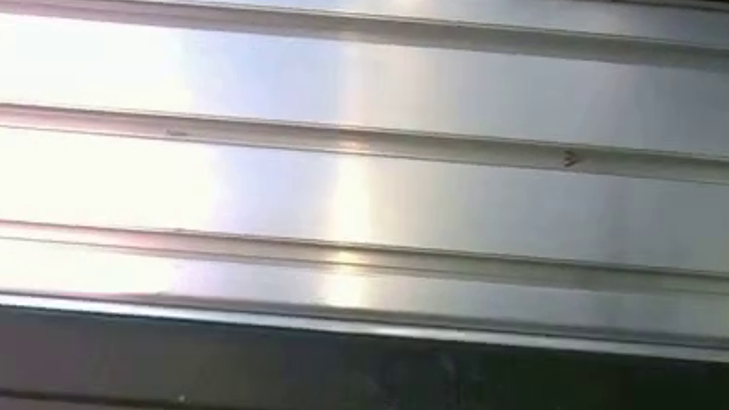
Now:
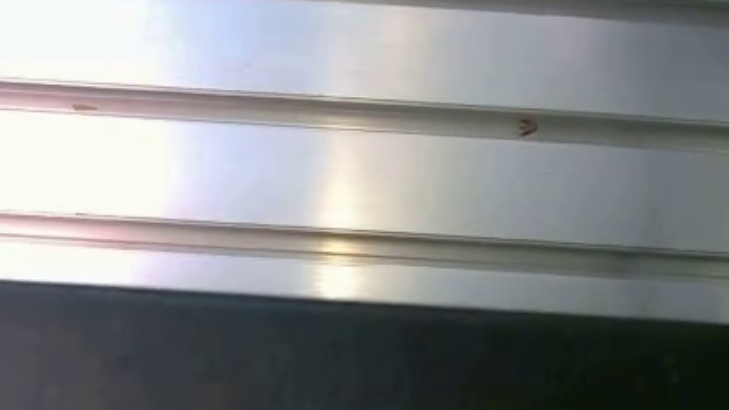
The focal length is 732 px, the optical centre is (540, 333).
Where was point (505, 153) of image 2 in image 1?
[553, 182]
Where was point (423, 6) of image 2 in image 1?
[482, 50]
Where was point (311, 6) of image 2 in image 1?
[383, 49]
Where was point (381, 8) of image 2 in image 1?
[445, 51]
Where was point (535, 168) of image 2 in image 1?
[579, 196]
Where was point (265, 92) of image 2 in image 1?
[342, 125]
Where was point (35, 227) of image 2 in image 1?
[139, 240]
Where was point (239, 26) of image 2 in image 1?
[320, 65]
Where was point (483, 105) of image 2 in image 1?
[534, 140]
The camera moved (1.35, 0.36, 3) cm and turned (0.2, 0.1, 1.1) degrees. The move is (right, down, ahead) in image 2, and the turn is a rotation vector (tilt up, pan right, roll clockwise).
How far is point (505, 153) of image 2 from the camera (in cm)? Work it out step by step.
Match in image 1: (553, 182)
Lens distortion: small
Corrected for the turn = (553, 182) rotated by (-0.2, -0.1, -1.1) degrees = (549, 184)
Shift in x = 549 - 505 = 44 px
Pixels from centre = 549 - 540 = 9 px
Depth = (focal length * move right - pixels from centre * move ahead) / shift = (732 * 1.35 - 9 * 3) / 44 = (988.2 - 27) / 44 = 961.2 / 44 = 21.8 cm
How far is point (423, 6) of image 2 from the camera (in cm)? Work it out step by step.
Match in image 1: (482, 50)
Lens distortion: small
Corrected for the turn = (482, 50) rotated by (-0.2, -0.1, -1.1) degrees = (475, 54)
Shift in x = 475 - 423 = 52 px
Pixels from centre = 475 - 540 = -65 px
Depth = (focal length * move right - pixels from centre * move ahead) / shift = (732 * 1.35 - (-65) * 3) / 52 = (988.2 - (-195)) / 52 = 1183.2 / 52 = 22.8 cm
